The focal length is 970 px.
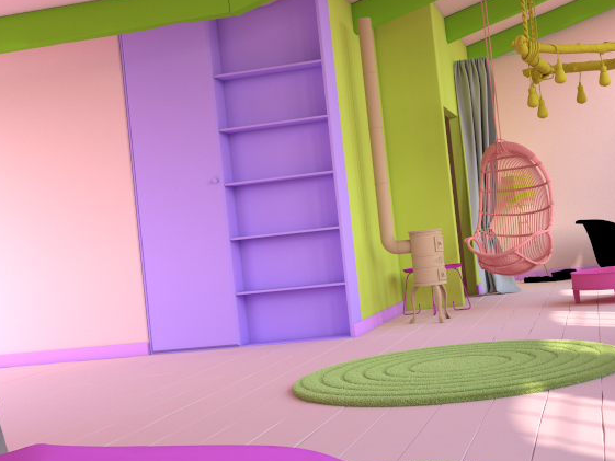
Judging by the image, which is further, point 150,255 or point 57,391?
point 150,255

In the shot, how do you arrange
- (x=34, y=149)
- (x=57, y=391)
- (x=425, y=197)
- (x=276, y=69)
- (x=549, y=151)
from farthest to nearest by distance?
(x=549, y=151), (x=425, y=197), (x=34, y=149), (x=276, y=69), (x=57, y=391)

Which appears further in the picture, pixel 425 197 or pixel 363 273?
pixel 425 197

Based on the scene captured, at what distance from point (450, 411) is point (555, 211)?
8930 millimetres

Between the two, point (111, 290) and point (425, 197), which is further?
point (425, 197)

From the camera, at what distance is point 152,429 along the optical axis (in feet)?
16.0

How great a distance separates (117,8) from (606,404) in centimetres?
522

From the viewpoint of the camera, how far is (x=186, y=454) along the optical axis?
195 centimetres

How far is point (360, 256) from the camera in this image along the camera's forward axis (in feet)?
28.2

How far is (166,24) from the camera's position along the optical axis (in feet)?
25.4

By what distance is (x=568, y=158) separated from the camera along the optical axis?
1282 cm

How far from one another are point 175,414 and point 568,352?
86.9 inches

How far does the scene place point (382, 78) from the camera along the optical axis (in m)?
10.2

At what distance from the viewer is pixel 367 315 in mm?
8638

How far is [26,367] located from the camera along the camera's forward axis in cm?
878

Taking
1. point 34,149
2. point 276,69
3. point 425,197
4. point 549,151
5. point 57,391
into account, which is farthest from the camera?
point 549,151

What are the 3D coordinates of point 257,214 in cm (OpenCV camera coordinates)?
(-44, -15, 857)

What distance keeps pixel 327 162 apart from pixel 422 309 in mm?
2489

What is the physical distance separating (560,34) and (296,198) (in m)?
6.06

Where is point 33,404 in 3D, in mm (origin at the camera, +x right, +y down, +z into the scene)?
(-1723, 1097, 6311)

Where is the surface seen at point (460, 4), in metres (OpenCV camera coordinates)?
(1.72, -2.54, 10.77)

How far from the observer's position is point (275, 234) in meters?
8.28

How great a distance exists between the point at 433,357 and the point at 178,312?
3.22 m
